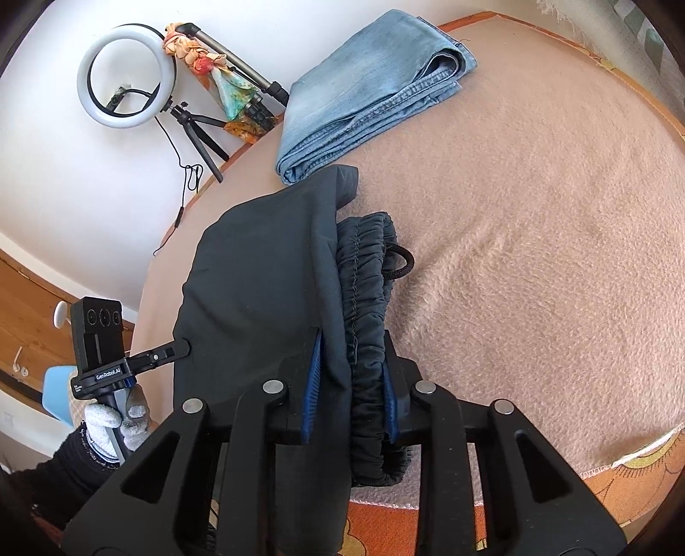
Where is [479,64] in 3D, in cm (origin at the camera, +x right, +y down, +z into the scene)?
(15.1, -23.3, 19.8)

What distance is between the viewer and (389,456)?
0.087 meters

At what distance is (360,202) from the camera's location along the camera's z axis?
212mm

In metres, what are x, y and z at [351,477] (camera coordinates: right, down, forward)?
(0.003, 0.082, 0.082)

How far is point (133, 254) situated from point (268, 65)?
1.005 m

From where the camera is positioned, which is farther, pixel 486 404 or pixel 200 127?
pixel 200 127

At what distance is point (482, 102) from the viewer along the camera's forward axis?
0.577 feet

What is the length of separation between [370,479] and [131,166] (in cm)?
86.2

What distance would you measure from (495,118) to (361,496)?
11.10 inches

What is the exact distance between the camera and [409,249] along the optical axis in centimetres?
16.4

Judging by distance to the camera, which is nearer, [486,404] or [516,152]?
[486,404]

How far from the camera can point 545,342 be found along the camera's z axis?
0.096m

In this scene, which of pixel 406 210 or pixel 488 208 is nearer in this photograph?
pixel 488 208

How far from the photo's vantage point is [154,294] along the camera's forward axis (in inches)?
22.36

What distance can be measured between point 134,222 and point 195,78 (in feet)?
2.058

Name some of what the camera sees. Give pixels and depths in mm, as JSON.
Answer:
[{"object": "pink-blanketed bed", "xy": [534, 256], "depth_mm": 115}, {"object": "pink blanket", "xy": [534, 213], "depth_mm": 122}]

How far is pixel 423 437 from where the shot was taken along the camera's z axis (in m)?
0.061

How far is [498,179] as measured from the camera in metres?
0.144
